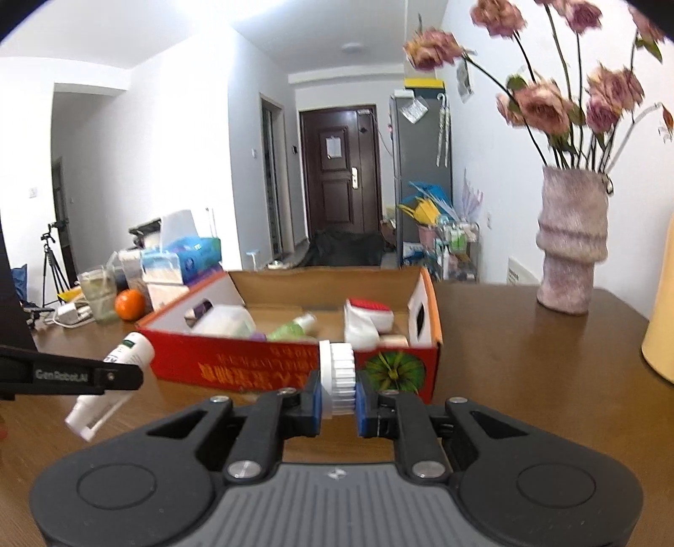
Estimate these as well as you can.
Tell me the distance between pixel (300, 110) and the open red cardboard box at pixel (236, 366). Use cm. No need to be exact. Spell it out.
=> four hundred eighty-eight centimetres
I'd like to know the distance between pixel (186, 224) and pixel (98, 420). Use cm. No need to be exact. Spell it out.
=> forty-six centimetres
Compute the depth of the open red cardboard box at pixel (236, 366) in camera coordinates. Use cm. No need to be exact. Spell it out.
=> twenty-nine centimetres
Which object lies further away from the lens, pixel (186, 224) or pixel (136, 115)?
=> pixel (136, 115)
is pixel (300, 110) more distant from the lens than pixel (108, 146)
(yes/no)
=> yes
